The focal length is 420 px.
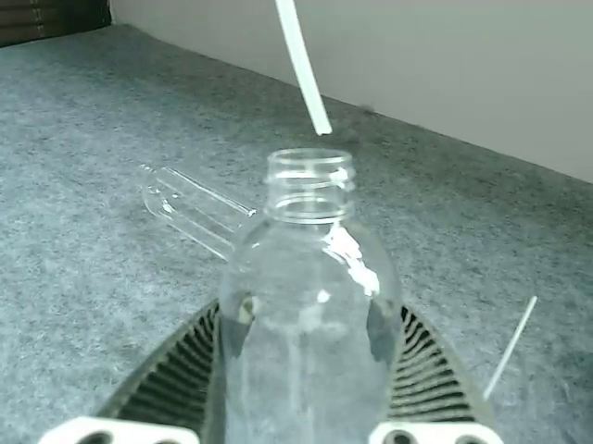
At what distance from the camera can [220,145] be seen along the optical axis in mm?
395

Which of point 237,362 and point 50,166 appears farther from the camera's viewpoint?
point 50,166

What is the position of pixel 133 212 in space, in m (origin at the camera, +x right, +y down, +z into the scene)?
(-0.127, -0.007, 0.309)

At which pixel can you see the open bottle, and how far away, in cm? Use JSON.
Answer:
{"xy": [310, 315], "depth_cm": 9.1}

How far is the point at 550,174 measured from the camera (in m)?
0.394

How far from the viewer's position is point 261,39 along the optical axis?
0.528m

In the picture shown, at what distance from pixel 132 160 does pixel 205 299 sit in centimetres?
17.6

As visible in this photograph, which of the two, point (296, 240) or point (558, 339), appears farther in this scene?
point (558, 339)

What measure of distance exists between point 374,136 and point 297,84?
147 mm

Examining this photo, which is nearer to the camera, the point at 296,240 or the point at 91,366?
the point at 296,240

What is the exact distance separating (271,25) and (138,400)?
0.511 meters

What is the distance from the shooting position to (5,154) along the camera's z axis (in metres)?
0.357

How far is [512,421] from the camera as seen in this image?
0.205 metres

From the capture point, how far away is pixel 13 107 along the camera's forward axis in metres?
0.424

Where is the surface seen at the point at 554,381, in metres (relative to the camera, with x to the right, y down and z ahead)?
(0.132, 0.085, 0.224)

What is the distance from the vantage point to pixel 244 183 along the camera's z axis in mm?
348

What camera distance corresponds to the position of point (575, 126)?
376 mm

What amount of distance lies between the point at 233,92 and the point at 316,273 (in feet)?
1.464
